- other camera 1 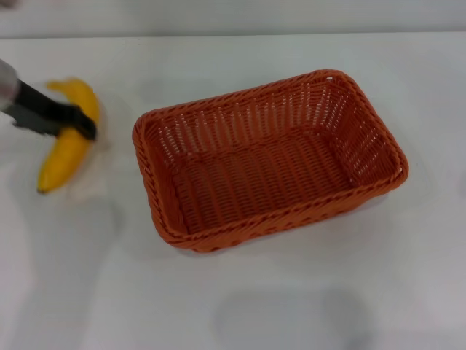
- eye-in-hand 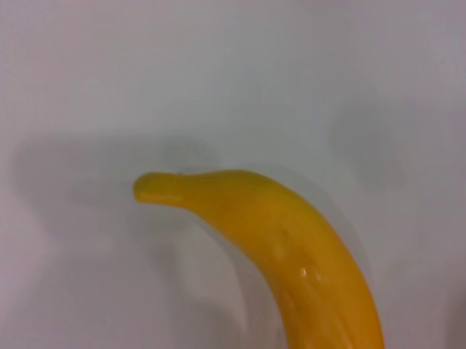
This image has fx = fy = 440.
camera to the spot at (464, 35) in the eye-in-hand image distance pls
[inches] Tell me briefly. Somewhere near 8.2 in.
